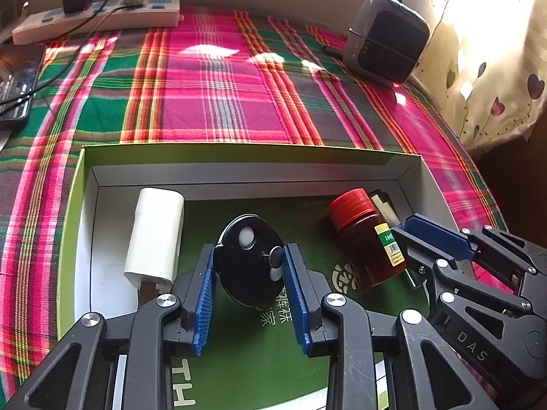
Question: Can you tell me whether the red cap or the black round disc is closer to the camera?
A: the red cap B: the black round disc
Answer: B

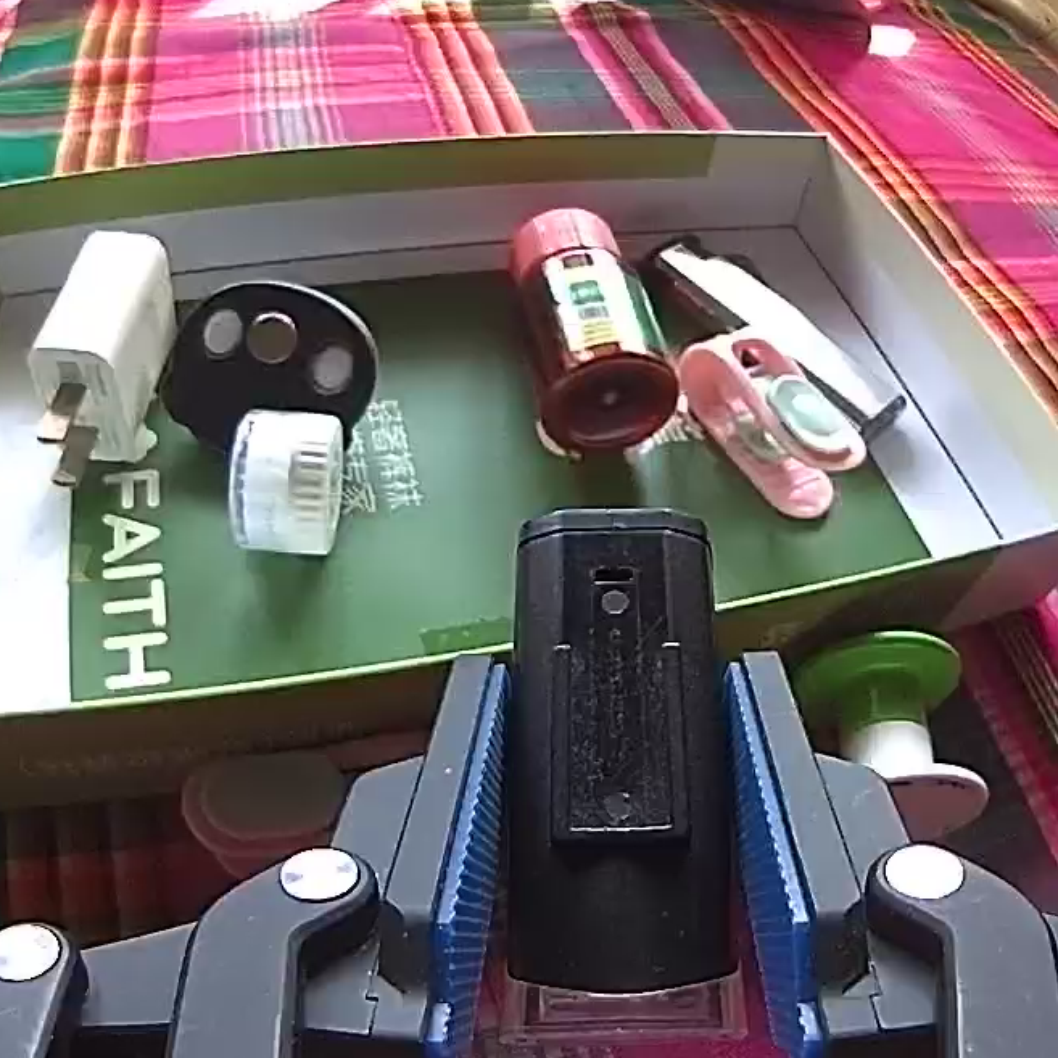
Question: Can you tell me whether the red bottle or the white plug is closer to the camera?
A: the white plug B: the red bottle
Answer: A

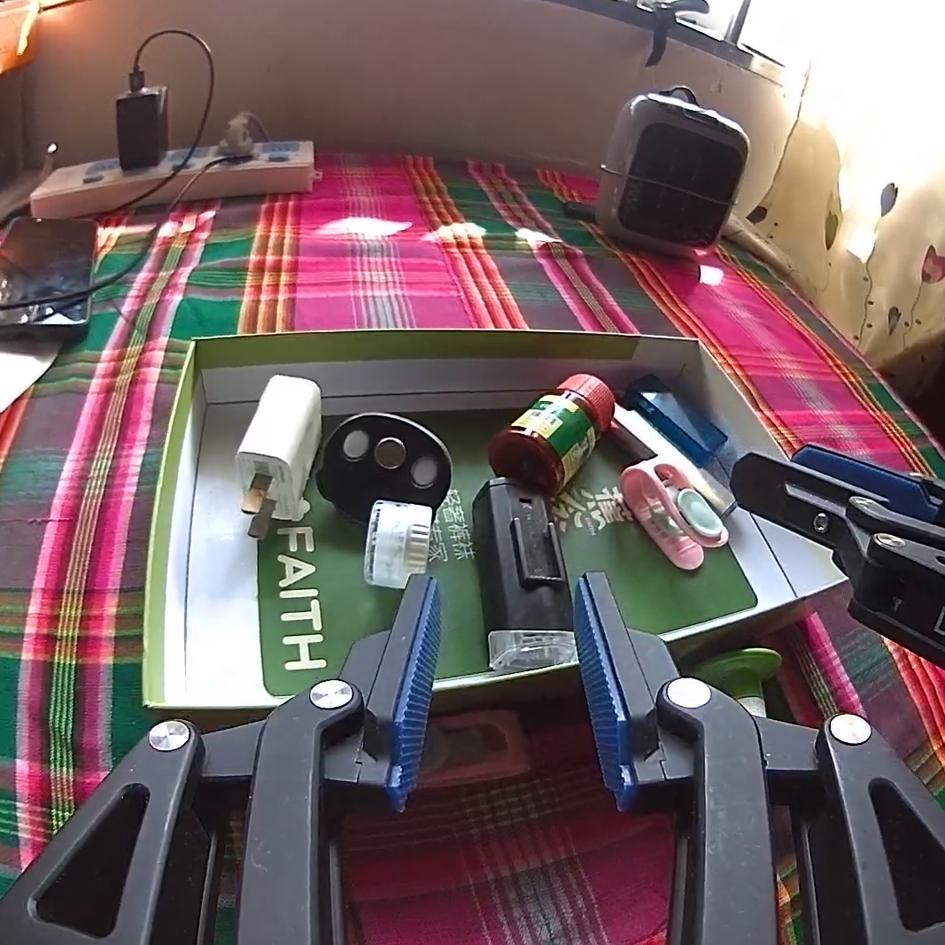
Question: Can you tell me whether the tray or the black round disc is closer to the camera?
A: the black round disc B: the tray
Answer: A

